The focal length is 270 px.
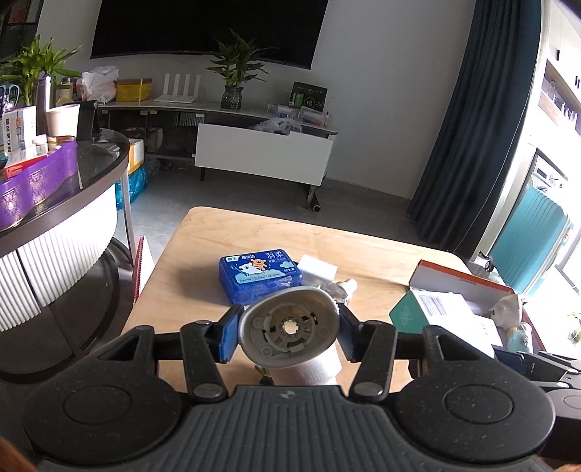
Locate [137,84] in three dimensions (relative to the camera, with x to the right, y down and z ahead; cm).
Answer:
(-75.8, -82.3, 101.5)

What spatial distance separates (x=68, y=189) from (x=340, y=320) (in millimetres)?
406

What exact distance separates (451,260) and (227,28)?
1.372 m

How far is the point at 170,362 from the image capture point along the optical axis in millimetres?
206

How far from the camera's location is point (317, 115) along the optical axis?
115.6 cm

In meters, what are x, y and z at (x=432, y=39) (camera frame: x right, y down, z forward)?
(0.798, -1.167, 1.008)

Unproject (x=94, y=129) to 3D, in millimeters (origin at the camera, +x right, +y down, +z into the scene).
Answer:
(-474, -292, 486)

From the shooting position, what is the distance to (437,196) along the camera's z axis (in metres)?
1.267

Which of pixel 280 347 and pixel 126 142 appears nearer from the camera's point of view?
pixel 280 347

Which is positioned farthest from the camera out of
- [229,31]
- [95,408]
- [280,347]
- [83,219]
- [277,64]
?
[277,64]

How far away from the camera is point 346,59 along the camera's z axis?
114.5 centimetres

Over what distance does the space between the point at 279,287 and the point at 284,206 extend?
3.442ft

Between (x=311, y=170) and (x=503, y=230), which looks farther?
(x=503, y=230)

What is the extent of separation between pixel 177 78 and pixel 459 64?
158.9 centimetres

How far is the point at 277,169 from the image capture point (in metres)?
1.108

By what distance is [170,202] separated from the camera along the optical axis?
1121mm

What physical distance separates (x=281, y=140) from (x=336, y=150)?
0.529m

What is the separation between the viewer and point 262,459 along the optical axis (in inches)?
1.50

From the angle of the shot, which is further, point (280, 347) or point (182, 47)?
point (182, 47)

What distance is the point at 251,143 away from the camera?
1034 mm

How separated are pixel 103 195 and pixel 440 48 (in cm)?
169.9

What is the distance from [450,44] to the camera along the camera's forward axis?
1.000 metres

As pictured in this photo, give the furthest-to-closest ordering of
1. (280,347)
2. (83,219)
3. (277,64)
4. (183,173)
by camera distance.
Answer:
(183,173), (277,64), (83,219), (280,347)
